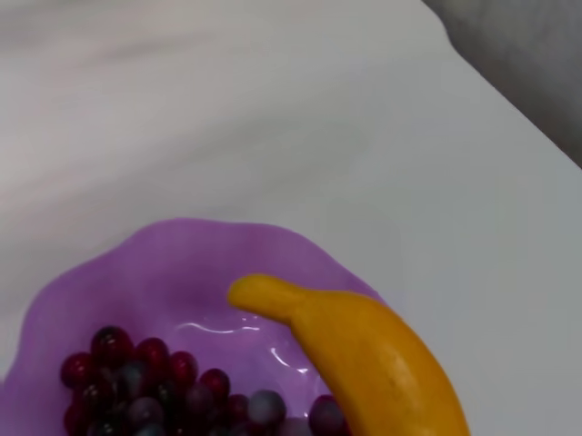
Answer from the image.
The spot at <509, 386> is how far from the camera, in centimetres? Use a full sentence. The camera is separated from the spot at <509, 386> by 36.5 cm.
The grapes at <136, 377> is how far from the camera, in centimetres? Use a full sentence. The camera is separated from the grapes at <136, 377> by 27.0 cm.
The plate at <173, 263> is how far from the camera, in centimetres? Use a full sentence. The camera is separated from the plate at <173, 263> by 31.7 cm.
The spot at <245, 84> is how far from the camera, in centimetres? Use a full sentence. The camera is separated from the spot at <245, 84> by 45.6 cm.
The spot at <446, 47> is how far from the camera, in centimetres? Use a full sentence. The camera is separated from the spot at <446, 47> by 55.8 cm.
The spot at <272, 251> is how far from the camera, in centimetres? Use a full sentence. The camera is separated from the spot at <272, 251> by 32.5 cm.
